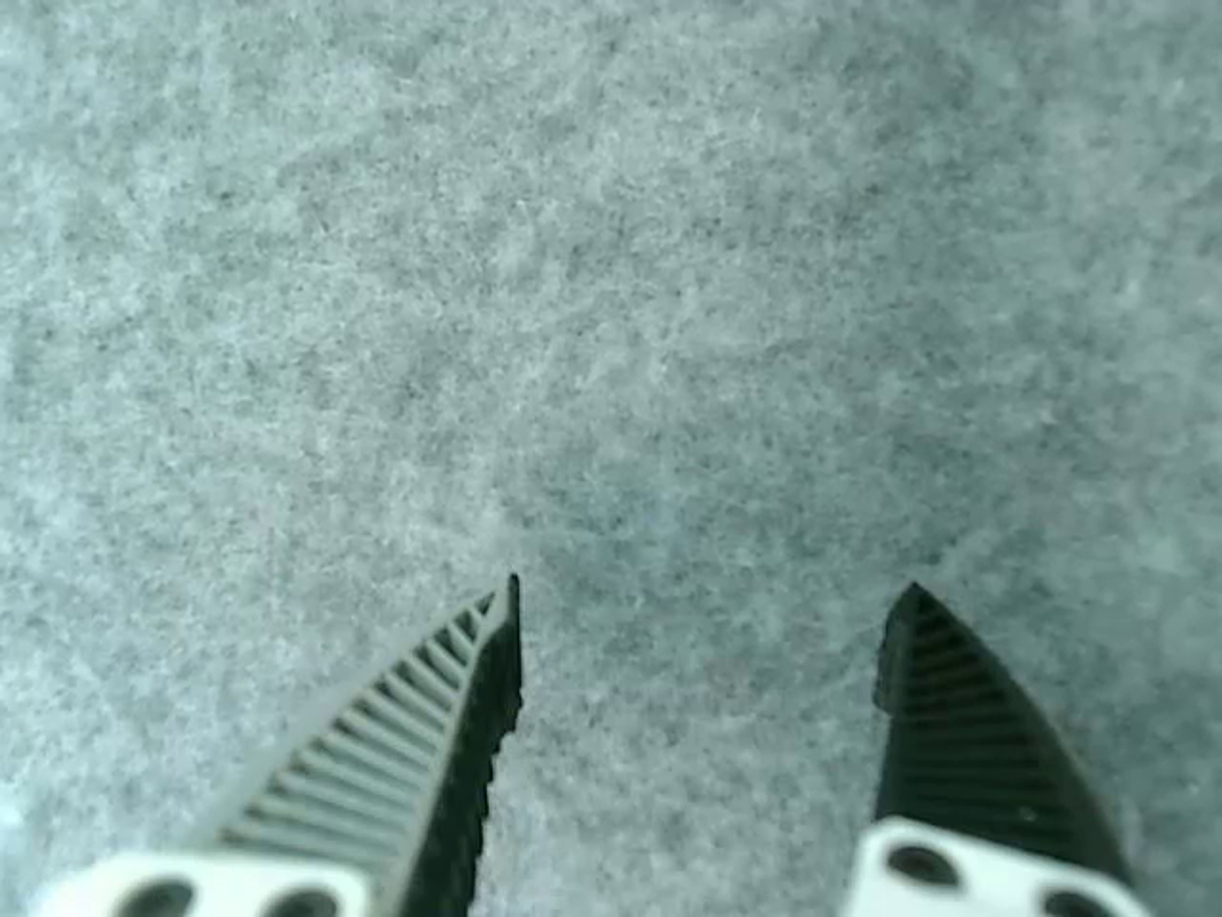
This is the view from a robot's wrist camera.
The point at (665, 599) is 0 inches above the table.
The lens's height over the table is 6 inches.
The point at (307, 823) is 3 inches above the table.
